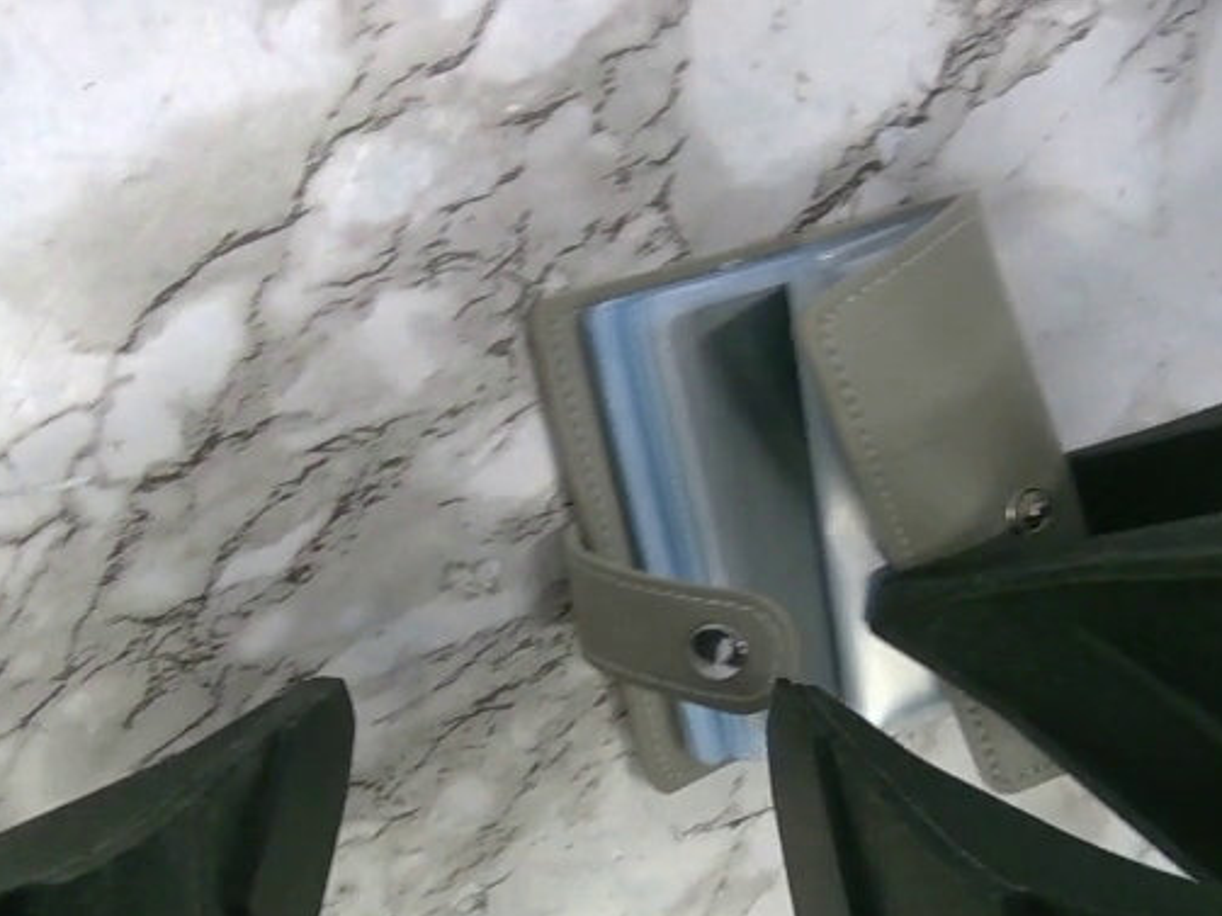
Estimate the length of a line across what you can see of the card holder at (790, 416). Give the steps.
True size ~ 9.3 cm
Edges: (572, 594), (1067, 472)
Size in the image = sqrt((1067 - 572)**2 + (594 - 472)**2) = 510 px
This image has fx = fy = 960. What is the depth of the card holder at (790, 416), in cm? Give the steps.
Depth = focal length * true size / size in the image = 960 * 9.3 / 510 = 17.5 cm
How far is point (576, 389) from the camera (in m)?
0.174
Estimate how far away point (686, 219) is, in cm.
18.2
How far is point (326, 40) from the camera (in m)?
0.151
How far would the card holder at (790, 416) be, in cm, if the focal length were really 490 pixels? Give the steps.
Depth = focal length * true size / size in the image = 490 * 9.3 / 510 = 8.9 cm
